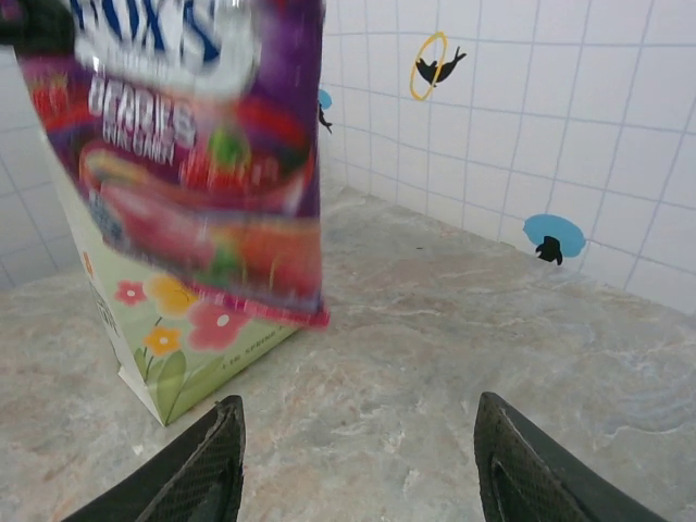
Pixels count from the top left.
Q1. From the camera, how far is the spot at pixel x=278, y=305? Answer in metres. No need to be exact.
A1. About 0.19 meters.

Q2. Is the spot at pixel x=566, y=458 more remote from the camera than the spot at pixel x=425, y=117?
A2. No.

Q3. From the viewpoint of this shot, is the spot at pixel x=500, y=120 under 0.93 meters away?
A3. Yes.

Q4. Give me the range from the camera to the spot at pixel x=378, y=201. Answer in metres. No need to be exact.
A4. About 0.82 meters.

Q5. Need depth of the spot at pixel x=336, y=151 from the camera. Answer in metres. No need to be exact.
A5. About 0.91 meters.

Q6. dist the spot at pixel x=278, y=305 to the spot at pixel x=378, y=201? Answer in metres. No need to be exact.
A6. About 0.65 meters.

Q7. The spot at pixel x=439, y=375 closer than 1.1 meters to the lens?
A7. Yes.

